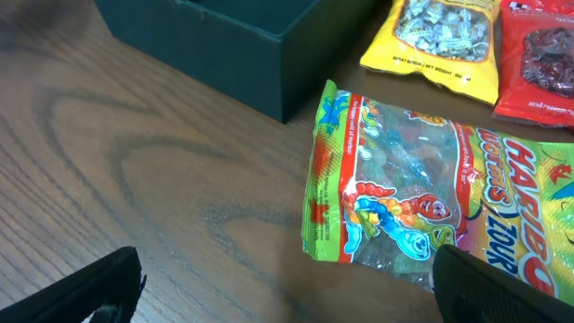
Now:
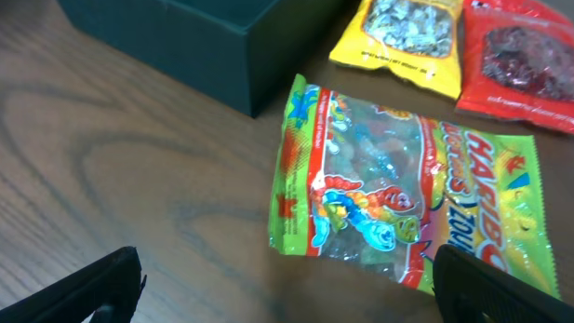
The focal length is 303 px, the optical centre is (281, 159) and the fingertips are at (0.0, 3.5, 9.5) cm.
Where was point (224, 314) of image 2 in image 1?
[255, 317]
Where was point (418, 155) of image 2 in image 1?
[453, 162]
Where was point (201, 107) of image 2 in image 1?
[232, 113]
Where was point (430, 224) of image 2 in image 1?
[467, 234]
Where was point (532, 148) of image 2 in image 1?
out of view
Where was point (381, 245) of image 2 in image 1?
[416, 254]
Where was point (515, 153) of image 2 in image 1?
[560, 161]
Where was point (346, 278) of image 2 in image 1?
[378, 287]
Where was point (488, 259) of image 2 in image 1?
[532, 273]
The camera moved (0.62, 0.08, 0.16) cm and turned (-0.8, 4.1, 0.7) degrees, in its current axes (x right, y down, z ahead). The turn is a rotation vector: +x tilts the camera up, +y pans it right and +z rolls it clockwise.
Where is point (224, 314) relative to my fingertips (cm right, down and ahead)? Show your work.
In image 1: (255, 317)
Lens distortion: small
Without the rotation = (255, 317) rotated by (0.8, -4.1, -0.7) degrees = (235, 313)
Parallax in x = 235 - 224 = 11 px
Pixels from centre = 235 - 281 = -46 px
Depth = (focal length * move right - pixels from centre * move ahead) / parallax = (303 * 0.62 - (-46) * 0.16) / 11 = (187.86 - (-7.36)) / 11 = 195.22 / 11 = 17.7 cm
Right of the camera = (x - centre x) * depth / focal length = (224 - 281) * 17.7 / 303 = -3.3 cm
Down from the camera = (y - centre y) * depth / focal length = (314 - 159) * 17.7 / 303 = 9.1 cm
Offset = (right, down, depth) - fingertips = (-3.3, 9.1, 17.7) - (0.0, 3.5, 9.5) = (-3.3, 5.6, 8.2) cm
Between the fingers? no
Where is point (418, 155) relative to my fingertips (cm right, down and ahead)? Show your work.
In image 1: (453, 162)
Lens distortion: small
Without the rotation = (453, 162) rotated by (0.8, -4.1, -0.7) degrees = (425, 156)
Parallax in x = 425 - 418 = 7 px, too small to triangulate
Estimated depth ~ 19.6 cm
Right of the camera = (x - centre x) * depth / focal length = (418 - 281) * 19.6 / 303 = 8.9 cm
Down from the camera = (y - centre y) * depth / focal length = (155 - 159) * 19.6 / 303 = -0.3 cm
Offset = (right, down, depth) - fingertips = (8.9, -0.3, 19.6) - (0.0, 3.5, 9.5) = (8.9, -3.8, 10.1) cm
Between the fingers? no
